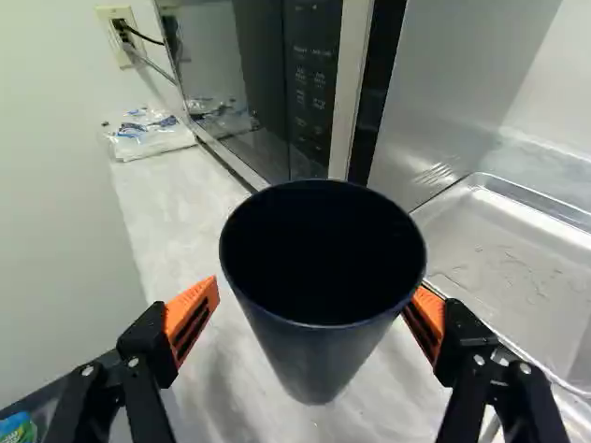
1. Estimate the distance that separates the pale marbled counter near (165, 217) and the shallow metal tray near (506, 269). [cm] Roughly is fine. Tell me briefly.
I get 51 centimeters.
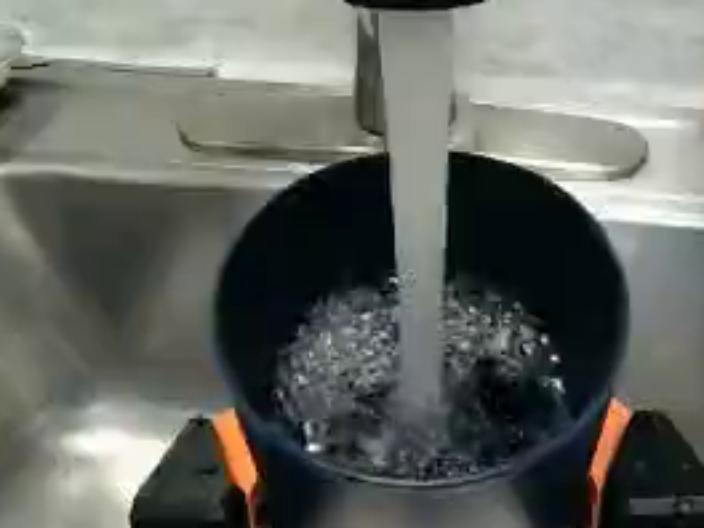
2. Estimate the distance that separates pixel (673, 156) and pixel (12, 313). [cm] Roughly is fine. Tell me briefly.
I get 40 centimeters.
